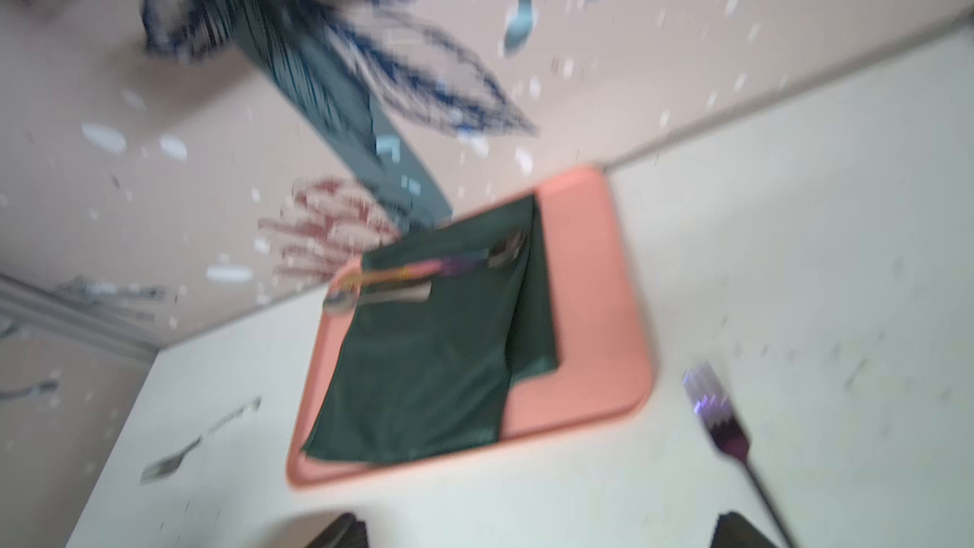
(1) How far forward is the dark fork at <724, 430>, measured from the fingertips along where the gripper points (cm)?
Solution: 14.1
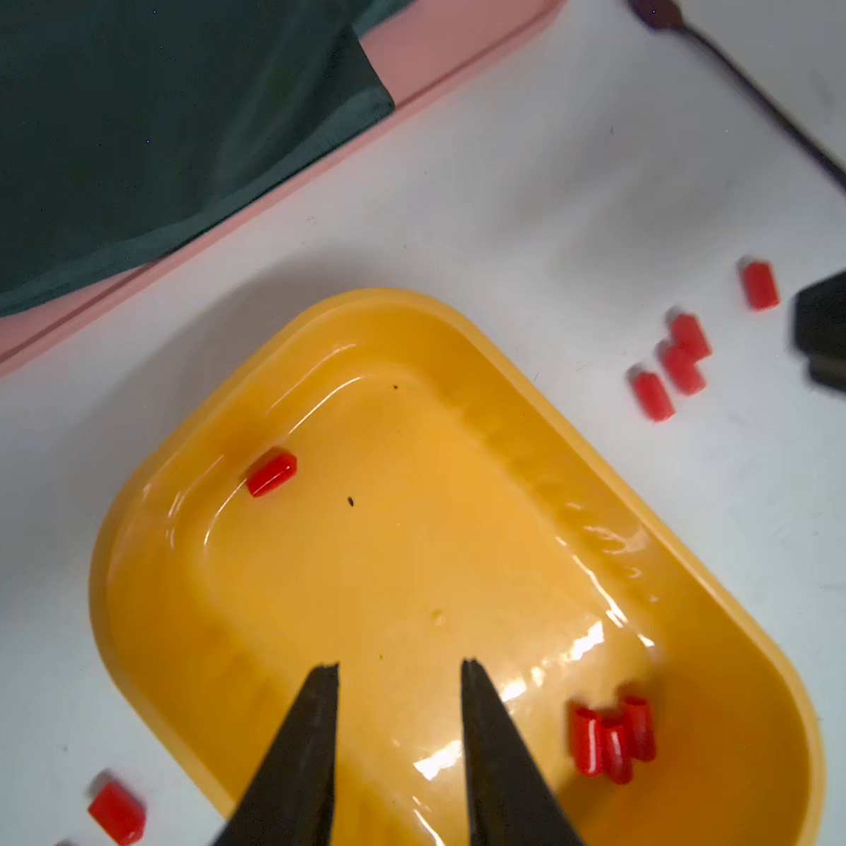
(2) How far forward is the single sleeve at <272, 472>, measured from the fingertips along where the gripper points (cm)?
Solution: 11.7
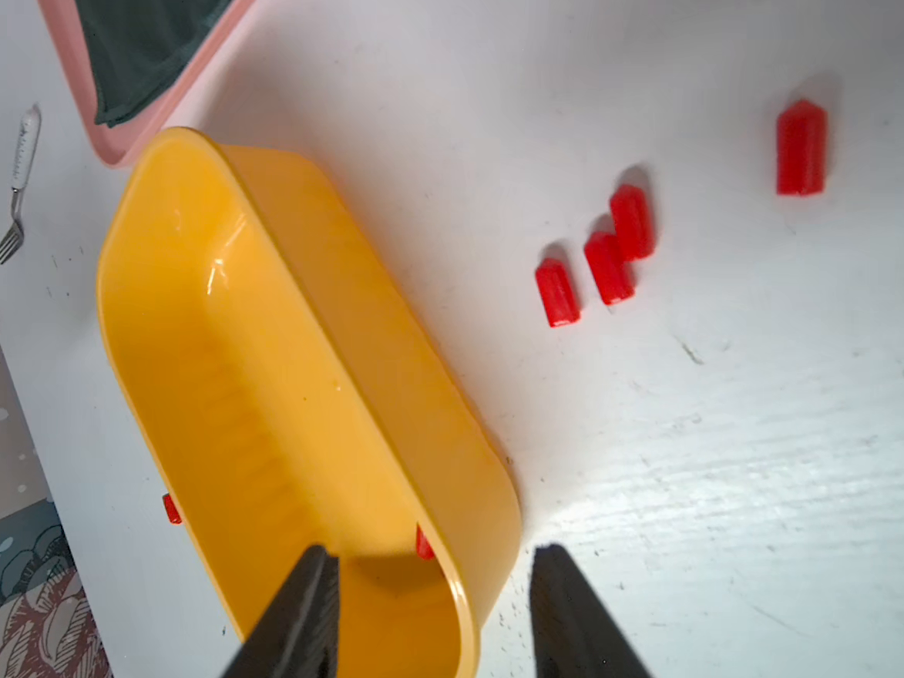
(3) How far forward is the box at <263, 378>, measured from the fingertips along where the gripper points (cm)?
Solution: 18.8
